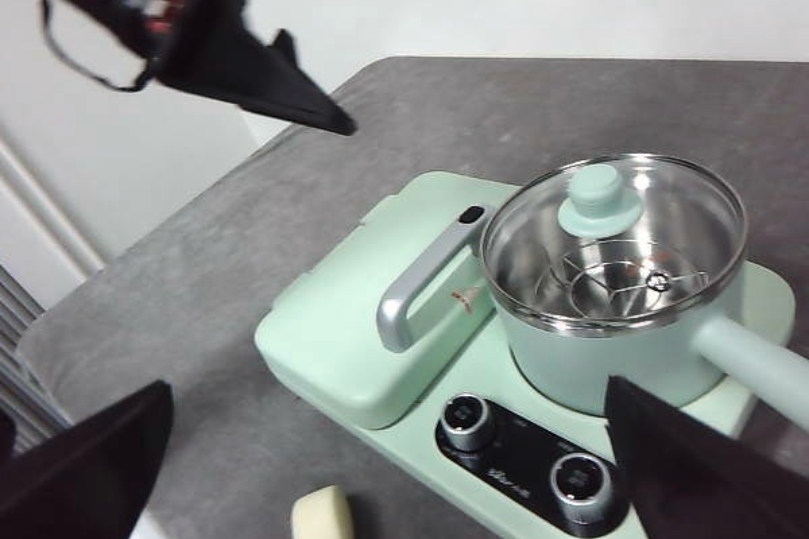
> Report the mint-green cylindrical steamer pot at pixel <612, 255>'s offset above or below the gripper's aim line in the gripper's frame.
It's 2.6in down.
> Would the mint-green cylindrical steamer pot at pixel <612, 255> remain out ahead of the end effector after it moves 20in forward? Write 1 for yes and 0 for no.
0
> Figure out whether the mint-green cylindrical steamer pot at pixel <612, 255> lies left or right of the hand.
Right, as far as I can tell.
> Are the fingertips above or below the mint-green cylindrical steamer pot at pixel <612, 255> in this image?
In the image, the fingertips are below the mint-green cylindrical steamer pot at pixel <612, 255>.
